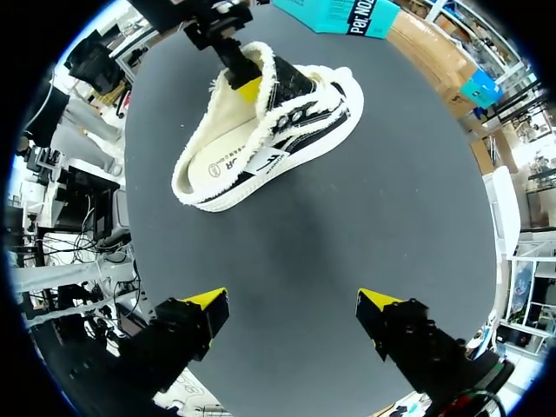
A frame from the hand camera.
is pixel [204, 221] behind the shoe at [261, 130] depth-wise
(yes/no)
Yes.
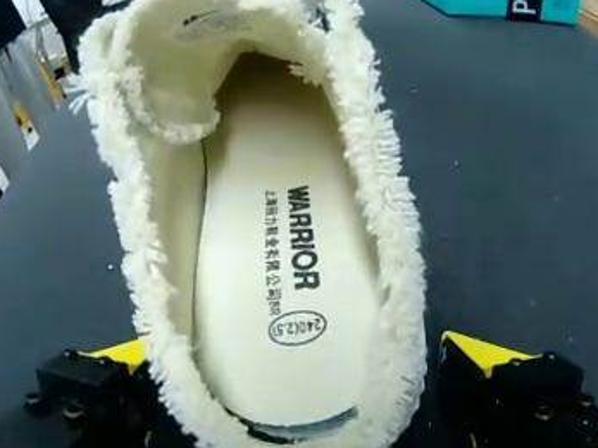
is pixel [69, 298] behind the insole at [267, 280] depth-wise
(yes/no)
Yes.
